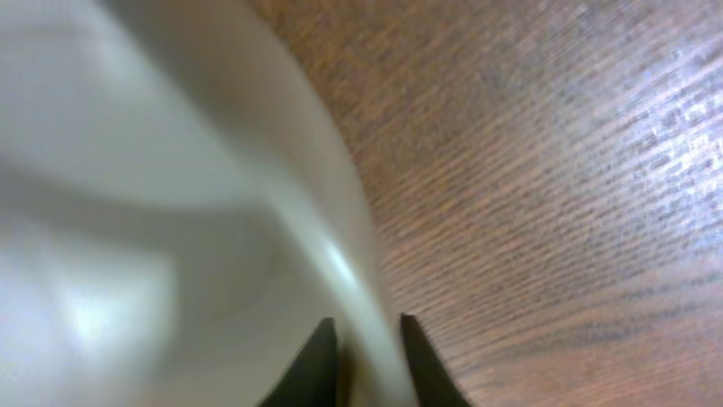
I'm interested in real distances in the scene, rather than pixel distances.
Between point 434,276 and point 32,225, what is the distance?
123 millimetres

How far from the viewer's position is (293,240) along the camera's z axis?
10.3 cm

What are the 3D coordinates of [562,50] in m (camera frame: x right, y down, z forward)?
(0.043, -0.032, 0.077)

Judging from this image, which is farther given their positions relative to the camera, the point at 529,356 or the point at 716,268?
the point at 529,356

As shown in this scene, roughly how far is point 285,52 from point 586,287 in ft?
0.342

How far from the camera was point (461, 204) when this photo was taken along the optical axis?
3.81 inches

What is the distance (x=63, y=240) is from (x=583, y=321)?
6.42 inches

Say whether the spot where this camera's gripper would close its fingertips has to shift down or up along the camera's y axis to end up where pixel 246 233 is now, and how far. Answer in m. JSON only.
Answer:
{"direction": "up", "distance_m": 0.026}

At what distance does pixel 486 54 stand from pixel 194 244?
9.3 cm

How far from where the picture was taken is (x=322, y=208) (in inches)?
3.87

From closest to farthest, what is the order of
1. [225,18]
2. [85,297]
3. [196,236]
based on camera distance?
[225,18] → [196,236] → [85,297]

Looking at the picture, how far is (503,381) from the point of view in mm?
129

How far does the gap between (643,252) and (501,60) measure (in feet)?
0.219

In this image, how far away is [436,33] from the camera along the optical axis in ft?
0.256

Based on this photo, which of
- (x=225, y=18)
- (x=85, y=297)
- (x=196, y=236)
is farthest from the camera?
(x=85, y=297)

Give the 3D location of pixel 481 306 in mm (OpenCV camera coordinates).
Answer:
(38, 32, 113)

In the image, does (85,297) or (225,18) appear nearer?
(225,18)

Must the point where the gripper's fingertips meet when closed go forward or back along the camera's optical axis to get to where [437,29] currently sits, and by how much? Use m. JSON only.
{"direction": "back", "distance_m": 0.017}

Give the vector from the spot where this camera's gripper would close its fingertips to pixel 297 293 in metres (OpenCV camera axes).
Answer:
(-0.018, -0.007, 0.018)

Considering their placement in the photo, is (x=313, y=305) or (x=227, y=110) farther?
(x=313, y=305)

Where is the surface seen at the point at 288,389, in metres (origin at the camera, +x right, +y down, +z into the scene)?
(-0.012, 0.031, 0.061)

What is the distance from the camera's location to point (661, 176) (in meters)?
0.087

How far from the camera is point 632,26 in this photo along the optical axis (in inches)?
2.88

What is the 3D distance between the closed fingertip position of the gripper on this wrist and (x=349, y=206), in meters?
0.034

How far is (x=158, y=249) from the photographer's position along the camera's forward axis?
0.111 m

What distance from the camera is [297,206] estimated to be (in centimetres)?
9.8
